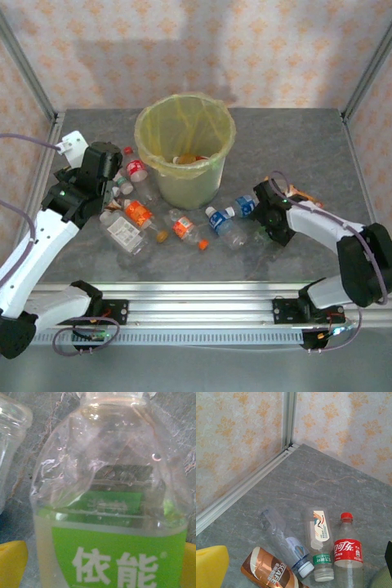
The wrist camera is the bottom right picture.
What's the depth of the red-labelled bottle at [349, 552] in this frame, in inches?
About 13.1 inches.

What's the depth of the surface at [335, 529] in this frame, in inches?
About 16.9 inches.

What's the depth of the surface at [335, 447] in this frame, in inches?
About 23.0 inches.

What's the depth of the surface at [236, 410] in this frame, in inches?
About 16.3 inches.

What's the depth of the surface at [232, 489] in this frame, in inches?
About 21.2 inches.

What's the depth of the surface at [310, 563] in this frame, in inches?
About 13.1 inches.

